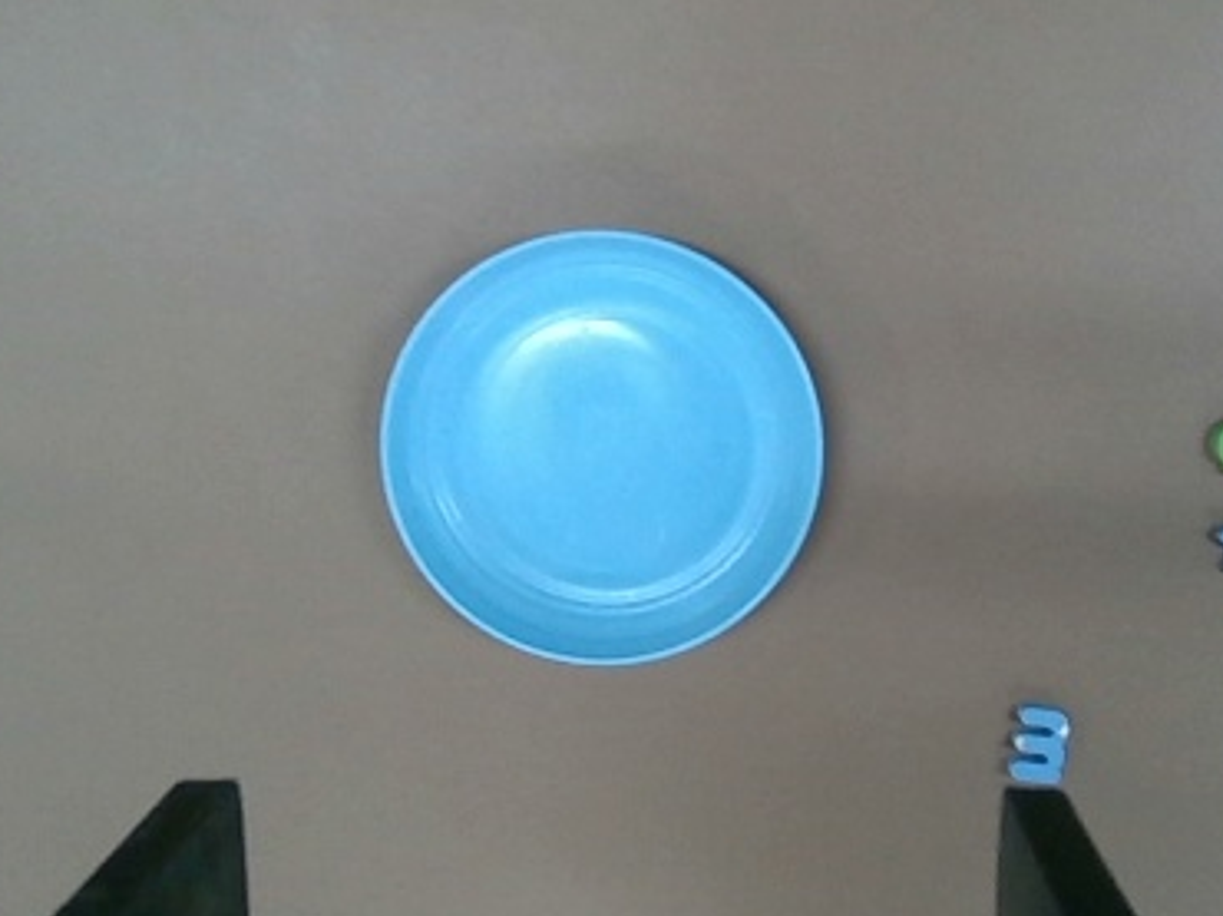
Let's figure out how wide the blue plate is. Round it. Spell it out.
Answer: Twenty centimetres
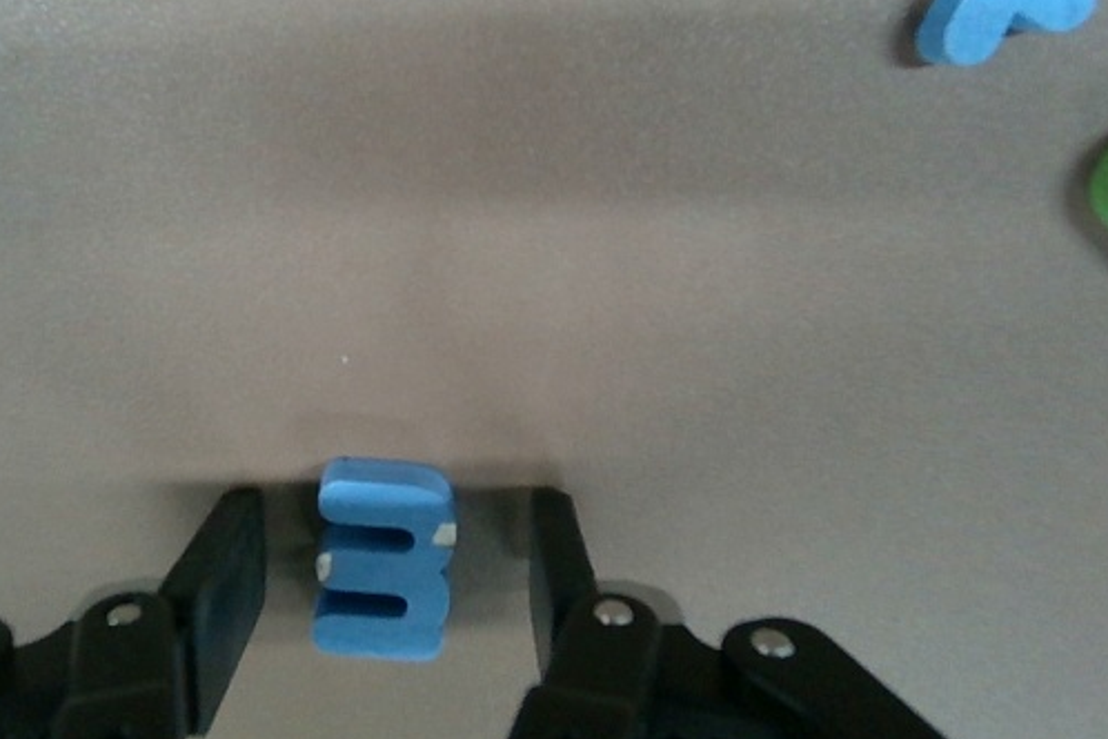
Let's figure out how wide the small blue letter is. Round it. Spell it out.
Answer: Two centimetres
